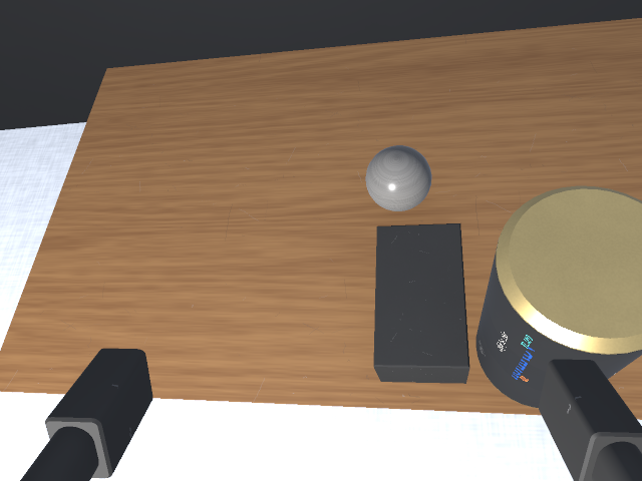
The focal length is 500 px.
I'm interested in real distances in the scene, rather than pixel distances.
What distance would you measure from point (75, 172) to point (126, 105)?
2.93 inches

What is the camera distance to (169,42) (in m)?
0.78

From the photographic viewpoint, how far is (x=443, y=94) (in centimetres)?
37.6

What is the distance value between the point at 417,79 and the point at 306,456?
0.28 m

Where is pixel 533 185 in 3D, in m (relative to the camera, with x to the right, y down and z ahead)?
(0.141, -0.036, 0.325)

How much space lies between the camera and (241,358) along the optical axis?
31.3 centimetres

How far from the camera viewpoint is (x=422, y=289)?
267mm

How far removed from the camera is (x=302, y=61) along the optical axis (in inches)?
16.66

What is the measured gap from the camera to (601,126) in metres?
0.34

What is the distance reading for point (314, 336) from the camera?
1.014 feet

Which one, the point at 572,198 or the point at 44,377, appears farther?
the point at 44,377

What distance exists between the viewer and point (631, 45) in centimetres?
36.1

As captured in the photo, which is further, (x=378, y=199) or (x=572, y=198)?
(x=378, y=199)

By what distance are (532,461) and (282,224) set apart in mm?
210

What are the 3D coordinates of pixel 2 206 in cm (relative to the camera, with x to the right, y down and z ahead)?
(-26.2, -2.8, 41.9)

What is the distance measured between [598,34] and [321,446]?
35.7 cm
